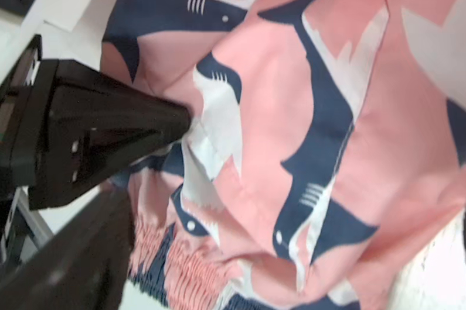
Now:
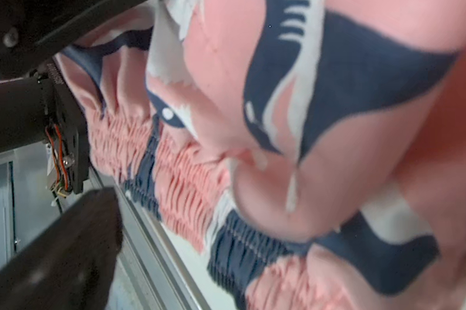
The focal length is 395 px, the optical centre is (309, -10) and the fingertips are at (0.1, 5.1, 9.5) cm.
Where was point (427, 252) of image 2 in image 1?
out of view
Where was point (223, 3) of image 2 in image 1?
[258, 171]
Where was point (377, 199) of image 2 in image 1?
[337, 283]
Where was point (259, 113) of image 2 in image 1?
[287, 239]
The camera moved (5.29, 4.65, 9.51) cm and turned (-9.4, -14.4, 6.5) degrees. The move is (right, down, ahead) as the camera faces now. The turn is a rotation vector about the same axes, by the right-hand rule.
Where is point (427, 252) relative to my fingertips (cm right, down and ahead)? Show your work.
Same point in image 1: out of view, so can't triangulate
Estimated depth: about 8.1 cm
Right of the camera: about 2.4 cm
Down from the camera: about 5.0 cm
From the fingertips = (right, down, depth) - fingertips = (2.4, 5.0, 8.1) - (0.1, 5.1, 9.5) = (2.3, -0.1, -1.4) cm
Is that point where the fingertips would close? maybe
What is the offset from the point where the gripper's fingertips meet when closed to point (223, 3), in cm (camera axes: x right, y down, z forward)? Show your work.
Same point in image 1: (258, 171)
Lens distortion: small
With the camera's turn undone = (258, 171) rotated by (9.4, 14.4, -6.5) degrees = (374, 97)
Shift in x = 374 - 223 = 151 px
Pixels from centre = 374 - 309 = 65 px
Depth = (focal length * move right - pixels from centre * move ahead) / shift = (395 * 5.29 - 65 * 9.51) / 151 = (2089.55 - 618.15) / 151 = 1471.4 / 151 = 9.7 cm
Right of the camera = (x - centre x) * depth / focal length = (223 - 309) * 9.7 / 395 = -2.1 cm
Down from the camera = (y - centre y) * depth / focal length = (3 - (-10)) * 9.7 / 395 = 0.3 cm
From the fingertips = (right, down, depth) - fingertips = (-2.1, 0.3, 9.7) - (0.1, 5.1, 9.5) = (-2.2, -4.8, 0.2) cm
Is that point where the fingertips would close? no
